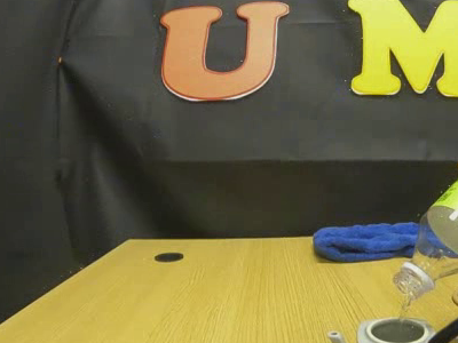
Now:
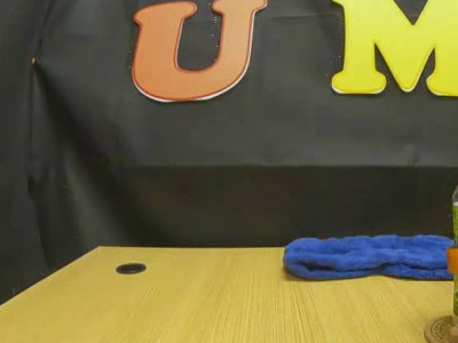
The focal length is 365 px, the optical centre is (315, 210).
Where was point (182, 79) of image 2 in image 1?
[211, 80]
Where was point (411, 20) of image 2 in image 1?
[422, 27]
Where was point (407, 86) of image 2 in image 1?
[419, 88]
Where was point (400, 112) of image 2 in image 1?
[413, 112]
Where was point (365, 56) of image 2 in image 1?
[381, 60]
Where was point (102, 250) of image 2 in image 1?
[134, 243]
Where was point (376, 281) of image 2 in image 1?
[402, 261]
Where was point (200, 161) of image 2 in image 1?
[230, 157]
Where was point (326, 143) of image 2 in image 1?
[348, 140]
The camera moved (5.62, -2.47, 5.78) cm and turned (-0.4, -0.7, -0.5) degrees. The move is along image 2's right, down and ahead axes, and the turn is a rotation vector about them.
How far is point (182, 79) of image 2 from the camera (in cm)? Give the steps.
In image 1: (211, 80)
Lens distortion: too large to triangulate
Depth ≈ 67.2 cm
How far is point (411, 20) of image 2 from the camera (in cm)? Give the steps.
In image 1: (422, 27)
Lens distortion: too large to triangulate
Depth ≈ 65.2 cm
